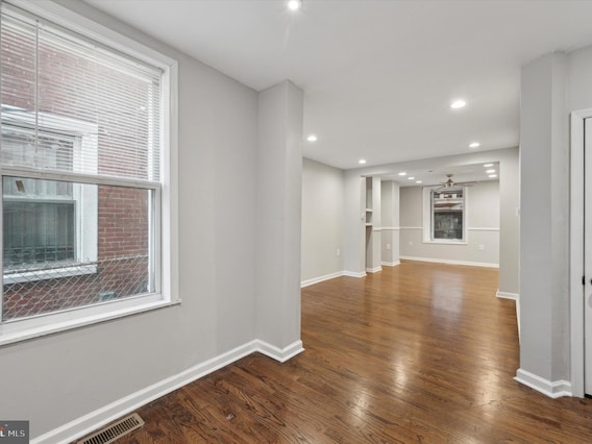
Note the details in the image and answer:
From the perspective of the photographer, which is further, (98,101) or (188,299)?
(188,299)

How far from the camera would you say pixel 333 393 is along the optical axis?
1.99 metres

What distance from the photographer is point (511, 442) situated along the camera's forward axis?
1564 millimetres

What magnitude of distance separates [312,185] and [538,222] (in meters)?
3.82

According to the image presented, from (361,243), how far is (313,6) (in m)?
5.14

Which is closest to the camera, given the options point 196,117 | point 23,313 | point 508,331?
point 23,313

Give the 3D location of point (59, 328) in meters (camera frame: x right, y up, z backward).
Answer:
(-1.35, -0.61, -1.48)

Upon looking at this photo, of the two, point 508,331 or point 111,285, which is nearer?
point 111,285

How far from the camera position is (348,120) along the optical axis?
3436 mm

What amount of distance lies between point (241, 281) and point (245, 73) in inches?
75.6

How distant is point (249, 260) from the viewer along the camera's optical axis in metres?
2.62

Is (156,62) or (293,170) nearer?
(156,62)

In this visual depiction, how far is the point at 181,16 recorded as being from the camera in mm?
1700

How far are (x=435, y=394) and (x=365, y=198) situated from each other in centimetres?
487

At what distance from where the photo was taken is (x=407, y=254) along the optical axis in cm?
928

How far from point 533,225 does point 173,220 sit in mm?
2796

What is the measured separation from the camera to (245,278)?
258cm

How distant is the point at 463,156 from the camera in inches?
195

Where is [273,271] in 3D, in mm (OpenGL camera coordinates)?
(-219, -478, -2537)

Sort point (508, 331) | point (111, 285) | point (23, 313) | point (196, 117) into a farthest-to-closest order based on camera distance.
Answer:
point (508, 331)
point (196, 117)
point (111, 285)
point (23, 313)

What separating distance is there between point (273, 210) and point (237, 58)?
1306 mm

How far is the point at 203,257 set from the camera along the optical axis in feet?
7.30

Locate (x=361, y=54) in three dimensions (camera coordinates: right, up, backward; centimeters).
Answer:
(51, 131, -208)
